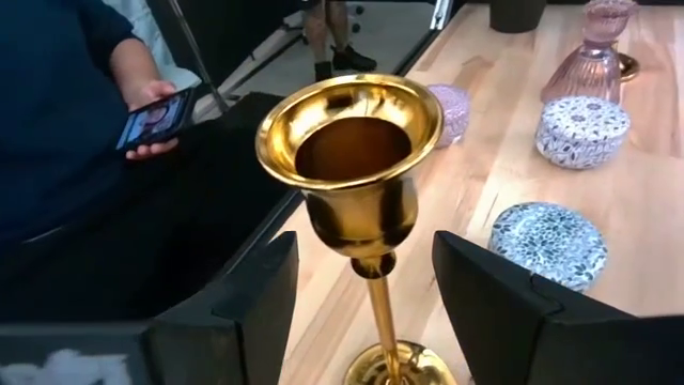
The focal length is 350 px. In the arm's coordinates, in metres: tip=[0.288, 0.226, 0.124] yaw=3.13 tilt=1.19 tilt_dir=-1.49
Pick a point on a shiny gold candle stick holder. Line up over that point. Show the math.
Shiny gold candle stick holder: pixel (353, 160)
Where the gripper would land: below the picture
Gap right in the picture: about 0.000 m
Gap up in the picture: about 0.008 m
Picture right, in the arm's axes = (cos(yaw), sin(yaw)) = (cos(3.13), sin(3.13)) = (-1.000, 0.012)
Picture up, in the arm's axes = (-sin(yaw), cos(yaw)) = (-0.012, -1.000)
Move = gap right * picture right + gap up * picture up = 0.000 * (-1.000, 0.012) + 0.008 * (-0.012, -1.000) = (0.000, -0.008) m
Target = tip + move = (0.288, 0.226) + (0.000, -0.008) = (0.288, 0.218) m
Distance to move = sqrt(0.000^2 + (-0.008)^2) = 0.008 m
Lined up already (within 0.02 m)? 0.008 < 0.02, so yes
